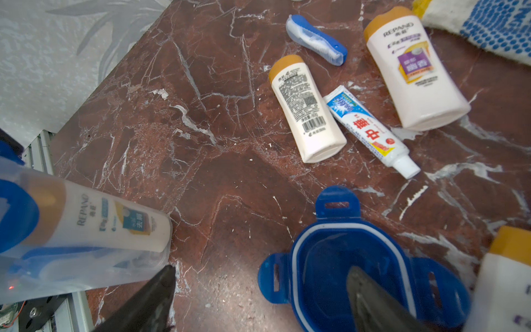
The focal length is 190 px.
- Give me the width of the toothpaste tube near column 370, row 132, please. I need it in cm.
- About 2.1 centimetres across.
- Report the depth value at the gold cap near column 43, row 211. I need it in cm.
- 11.1 centimetres, roughly.
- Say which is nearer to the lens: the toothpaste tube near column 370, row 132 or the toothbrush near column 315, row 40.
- The toothpaste tube is closer to the camera.
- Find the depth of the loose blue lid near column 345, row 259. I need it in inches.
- That's 5.6 inches.
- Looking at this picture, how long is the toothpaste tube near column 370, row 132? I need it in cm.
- It comes to about 10.4 centimetres.
